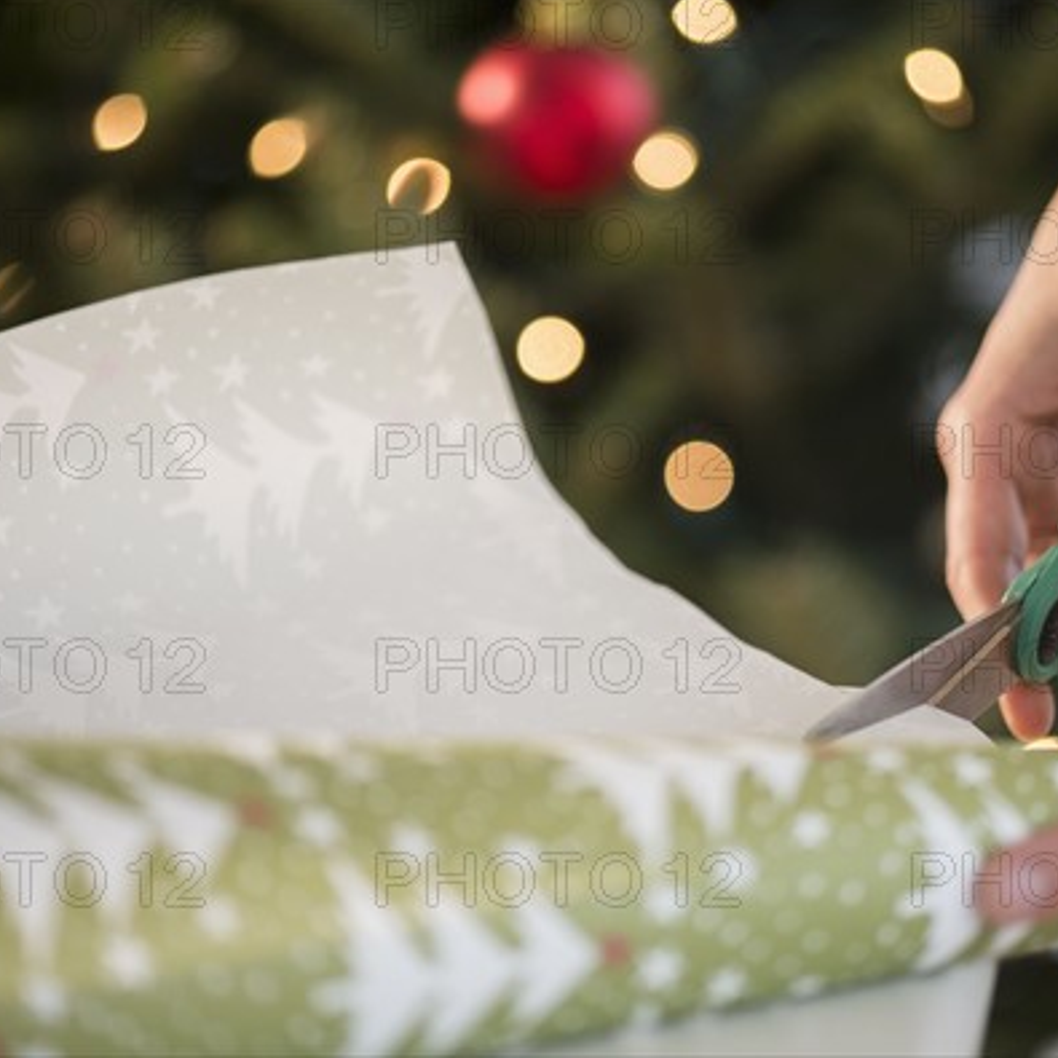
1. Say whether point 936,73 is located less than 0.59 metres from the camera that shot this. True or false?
false
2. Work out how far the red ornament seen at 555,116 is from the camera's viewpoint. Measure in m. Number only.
1.20
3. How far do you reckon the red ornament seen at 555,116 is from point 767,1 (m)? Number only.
0.34
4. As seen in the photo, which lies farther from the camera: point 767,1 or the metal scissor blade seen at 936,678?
point 767,1
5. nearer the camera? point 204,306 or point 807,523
point 204,306
